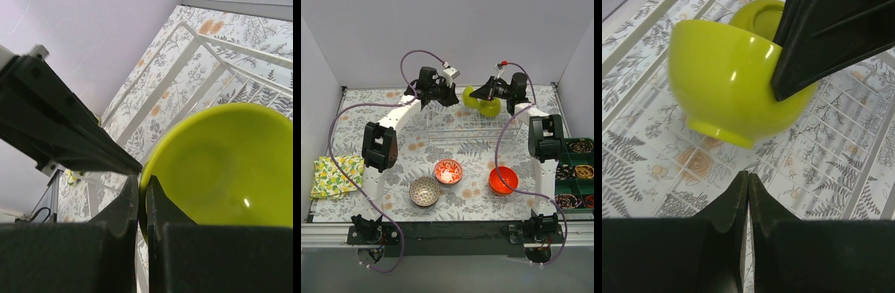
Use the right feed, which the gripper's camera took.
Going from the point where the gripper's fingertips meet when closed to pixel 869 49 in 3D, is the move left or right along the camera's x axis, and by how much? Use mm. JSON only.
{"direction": "right", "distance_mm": 72}

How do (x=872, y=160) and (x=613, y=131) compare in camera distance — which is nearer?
(x=613, y=131)

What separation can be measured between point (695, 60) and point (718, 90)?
0.071 feet

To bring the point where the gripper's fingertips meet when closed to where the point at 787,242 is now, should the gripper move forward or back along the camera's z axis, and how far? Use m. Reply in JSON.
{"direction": "back", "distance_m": 0.117}

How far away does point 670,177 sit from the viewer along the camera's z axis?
0.28 metres

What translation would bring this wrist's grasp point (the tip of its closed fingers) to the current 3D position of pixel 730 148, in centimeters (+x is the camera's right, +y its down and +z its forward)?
(-2.2, -1.7, 14.8)

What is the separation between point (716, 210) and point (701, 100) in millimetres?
75

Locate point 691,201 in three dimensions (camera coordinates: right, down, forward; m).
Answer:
(-0.065, 0.063, 0.274)

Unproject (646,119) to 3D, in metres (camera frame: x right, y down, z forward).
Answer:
(-0.122, -0.032, 0.285)

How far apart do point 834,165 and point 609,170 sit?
0.903 ft

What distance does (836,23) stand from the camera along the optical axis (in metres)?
0.13

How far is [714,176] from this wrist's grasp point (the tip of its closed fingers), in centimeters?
14.3

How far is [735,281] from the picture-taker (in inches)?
2.84

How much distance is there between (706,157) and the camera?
0.946 ft

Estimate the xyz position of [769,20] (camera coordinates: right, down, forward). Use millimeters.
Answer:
(21, -128, 242)

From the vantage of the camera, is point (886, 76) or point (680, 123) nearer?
point (680, 123)

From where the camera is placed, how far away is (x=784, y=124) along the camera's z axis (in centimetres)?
15.9

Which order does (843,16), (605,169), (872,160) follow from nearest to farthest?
1. (843,16)
2. (605,169)
3. (872,160)

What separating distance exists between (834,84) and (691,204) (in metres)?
0.26

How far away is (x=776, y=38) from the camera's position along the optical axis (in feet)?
0.44

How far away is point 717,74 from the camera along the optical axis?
0.13 m

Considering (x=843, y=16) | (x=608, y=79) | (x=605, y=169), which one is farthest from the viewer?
(x=608, y=79)

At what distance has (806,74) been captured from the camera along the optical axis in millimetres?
136

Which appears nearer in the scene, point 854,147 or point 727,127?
point 727,127

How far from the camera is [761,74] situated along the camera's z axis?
0.13 meters

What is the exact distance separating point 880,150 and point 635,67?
34.7cm

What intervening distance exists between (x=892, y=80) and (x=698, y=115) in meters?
0.35
